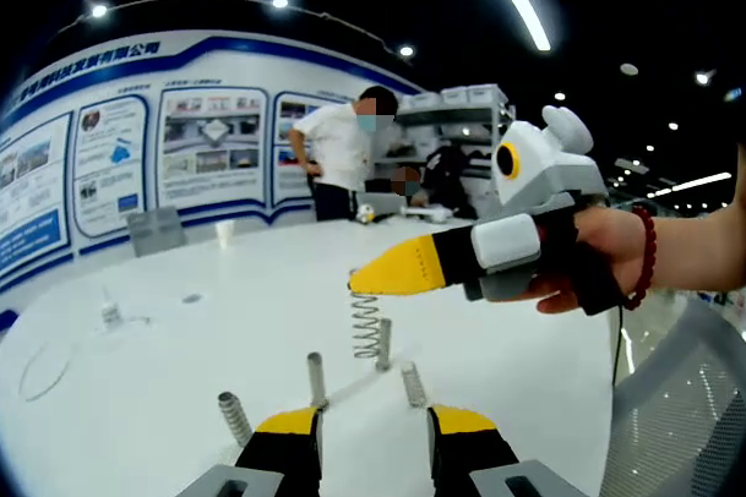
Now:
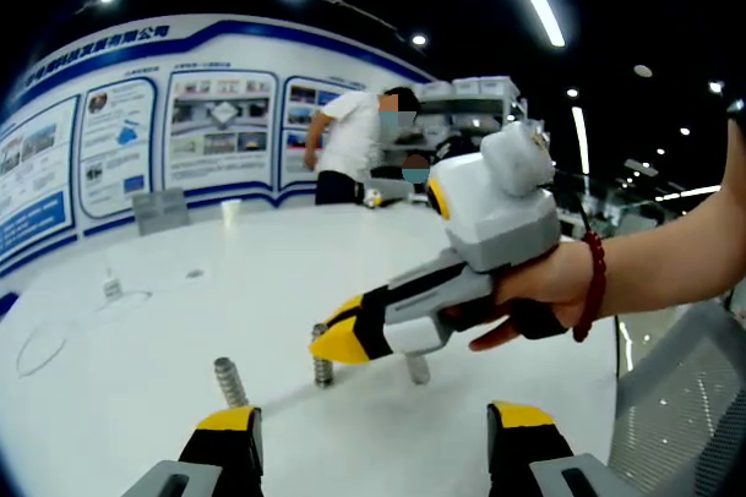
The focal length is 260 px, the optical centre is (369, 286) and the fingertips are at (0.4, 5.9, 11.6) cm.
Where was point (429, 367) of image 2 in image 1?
[424, 388]
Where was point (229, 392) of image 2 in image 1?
[234, 425]
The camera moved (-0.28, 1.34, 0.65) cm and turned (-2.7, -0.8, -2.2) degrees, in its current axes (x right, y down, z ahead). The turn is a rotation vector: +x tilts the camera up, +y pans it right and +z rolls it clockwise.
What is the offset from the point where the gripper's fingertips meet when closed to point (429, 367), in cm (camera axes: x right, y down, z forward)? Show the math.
In image 1: (424, 388)
Lens distortion: small
Without the rotation = (424, 388) rotated by (2.7, 0.8, 2.2) degrees = (423, 376)
Shift in y = 376 − 367 = 9 px, too small to triangulate
Estimated depth ≈ 23.8 cm
Right of the camera ≈ 5.8 cm
Down from the camera ≈ 7.8 cm
From the fingertips = (right, down, depth) − fingertips = (5.8, 7.8, 23.8) − (0.4, 5.9, 11.6) = (5.4, 1.9, 12.2) cm
If I closed now, would that point be between the fingertips? no
